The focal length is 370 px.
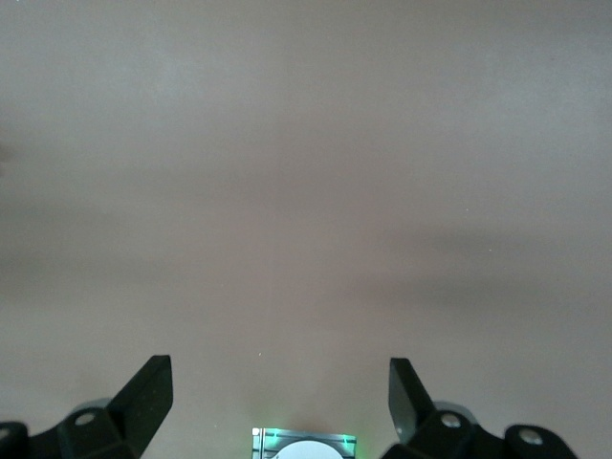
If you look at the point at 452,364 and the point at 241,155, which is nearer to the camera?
the point at 241,155

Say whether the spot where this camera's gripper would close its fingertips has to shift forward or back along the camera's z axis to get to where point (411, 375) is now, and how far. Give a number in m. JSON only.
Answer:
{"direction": "back", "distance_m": 0.033}

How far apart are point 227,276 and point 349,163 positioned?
0.27m

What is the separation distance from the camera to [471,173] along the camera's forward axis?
563mm

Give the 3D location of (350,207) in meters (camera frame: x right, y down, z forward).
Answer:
(0.066, -0.036, 0.582)

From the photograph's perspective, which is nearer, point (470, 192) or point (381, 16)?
point (381, 16)

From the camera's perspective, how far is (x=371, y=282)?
0.61m

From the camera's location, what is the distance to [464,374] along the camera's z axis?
0.65 meters

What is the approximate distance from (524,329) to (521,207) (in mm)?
212

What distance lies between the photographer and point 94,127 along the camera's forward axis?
56.5 centimetres

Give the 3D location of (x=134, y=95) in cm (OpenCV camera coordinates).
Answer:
(-26.1, -20.4, 55.1)

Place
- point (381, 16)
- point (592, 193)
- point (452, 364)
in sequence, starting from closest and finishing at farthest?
point (381, 16), point (592, 193), point (452, 364)

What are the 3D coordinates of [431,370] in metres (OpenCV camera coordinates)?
(0.217, 0.246, 0.648)

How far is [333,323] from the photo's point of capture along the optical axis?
632 mm

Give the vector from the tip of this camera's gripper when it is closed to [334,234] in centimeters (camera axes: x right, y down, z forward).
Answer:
(5.2, -5.4, 43.0)

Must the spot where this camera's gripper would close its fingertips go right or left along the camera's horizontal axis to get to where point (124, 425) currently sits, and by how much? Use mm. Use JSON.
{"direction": "left", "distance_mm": 46}

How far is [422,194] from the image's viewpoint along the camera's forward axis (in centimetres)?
57.3

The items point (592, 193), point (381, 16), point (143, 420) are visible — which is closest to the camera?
point (143, 420)

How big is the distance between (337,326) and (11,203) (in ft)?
1.88

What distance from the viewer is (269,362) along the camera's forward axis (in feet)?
2.15

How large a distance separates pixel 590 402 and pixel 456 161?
0.50m

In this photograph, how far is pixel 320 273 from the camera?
61.0 centimetres

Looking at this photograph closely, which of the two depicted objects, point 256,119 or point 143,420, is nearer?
point 143,420

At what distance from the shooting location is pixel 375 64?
52.9 centimetres

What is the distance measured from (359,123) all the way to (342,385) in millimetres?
451

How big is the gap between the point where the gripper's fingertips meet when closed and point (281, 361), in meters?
0.52

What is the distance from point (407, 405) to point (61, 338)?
73.0 cm
